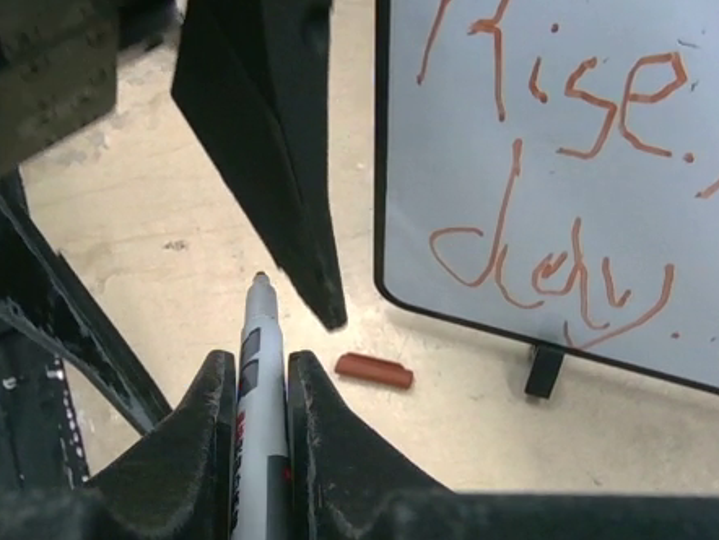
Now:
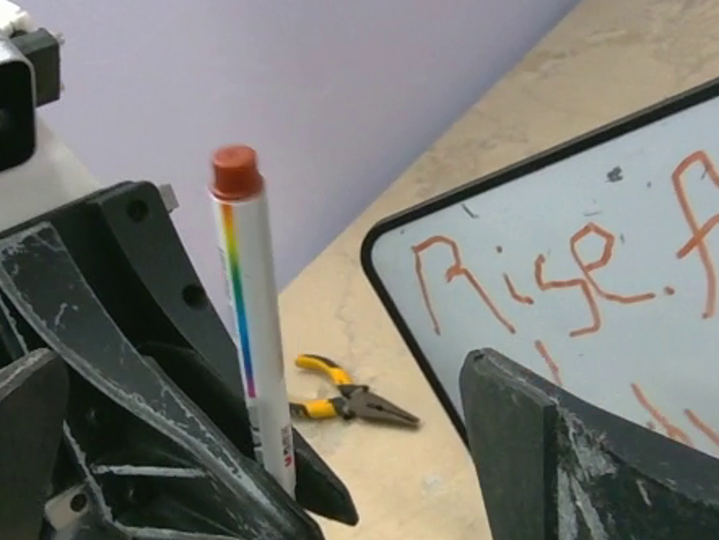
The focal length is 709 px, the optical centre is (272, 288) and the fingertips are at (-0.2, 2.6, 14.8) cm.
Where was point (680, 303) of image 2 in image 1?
[688, 174]
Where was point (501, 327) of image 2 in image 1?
[492, 109]
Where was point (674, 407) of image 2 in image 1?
[597, 251]
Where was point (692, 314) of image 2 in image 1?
[688, 188]
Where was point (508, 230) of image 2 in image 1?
[583, 12]
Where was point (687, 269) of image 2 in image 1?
out of view
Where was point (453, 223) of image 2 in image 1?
out of view
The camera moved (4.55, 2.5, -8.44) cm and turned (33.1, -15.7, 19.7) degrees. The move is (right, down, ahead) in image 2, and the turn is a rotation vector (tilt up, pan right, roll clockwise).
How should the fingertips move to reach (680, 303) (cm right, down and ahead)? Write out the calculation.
In image 1: (688, 174)
Lens distortion: small
Corrected for the turn = (688, 174) rotated by (-33.1, 15.7, -19.7) degrees = (1011, 401)
Shift in x = 1011 − 680 = 331 px
Pixels from centre = 1011 − 272 = 739 px
Depth = (focal length × move right − pixels from centre × move ahead) / shift = (709 × 4.55 − 739 × (-8.44)) / 331 = (3225.95 − (-6237.16)) / 331 = 9463.11 / 331 = 28.6 cm
Right of the camera = (x − centre x) × depth / focal length = (680 − 272) × 28.6 / 709 = 16.5 cm
Down from the camera = (y − centre y) × depth / focal length = (303 − 288) × 28.6 / 709 = 0.6 cm
Offset = (right, down, depth) − fingertips = (16.5, 0.6, 28.6) − (-0.2, 2.6, 14.8) = (16.7, -2.0, 13.8) cm
Would the fingertips close on that exact spot? no
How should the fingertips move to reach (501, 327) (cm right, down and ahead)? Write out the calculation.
In image 1: (492, 109)
Lens distortion: small
Corrected for the turn = (492, 109) rotated by (-33.1, 15.7, -19.7) degrees = (718, 417)
Shift in x = 718 − 501 = 217 px
Pixels from centre = 718 − 272 = 446 px
Depth = (focal length × move right − pixels from centre × move ahead) / shift = (709 × 4.55 − 446 × (-8.44)) / 217 = (3225.95 − (-3764.24)) / 217 = 6990.19 / 217 = 32.2 cm
Right of the camera = (x − centre x) × depth / focal length = (501 − 272) × 32.2 / 709 = 10.4 cm
Down from the camera = (y − centre y) × depth / focal length = (327 − 288) × 32.2 / 709 = 1.8 cm
Offset = (right, down, depth) − fingertips = (10.4, 1.8, 32.2) − (-0.2, 2.6, 14.8) = (10.6, -0.8, 17.4) cm
Would the fingertips close on that exact spot? no
